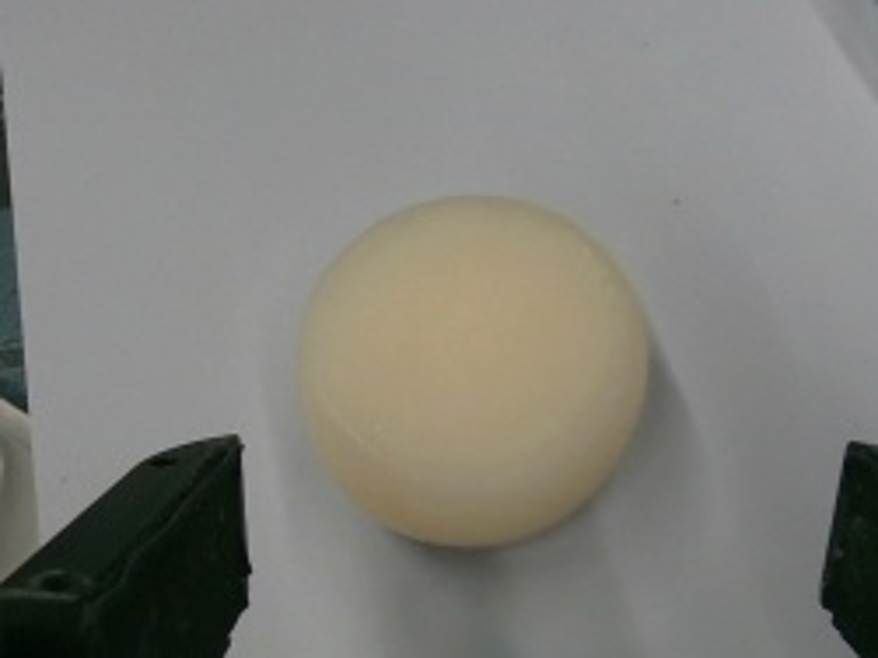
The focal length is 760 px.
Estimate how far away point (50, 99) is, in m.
0.214
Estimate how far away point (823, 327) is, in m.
0.169
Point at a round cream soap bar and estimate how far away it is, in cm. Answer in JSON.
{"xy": [473, 330], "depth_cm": 13.2}
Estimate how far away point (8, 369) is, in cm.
29.9
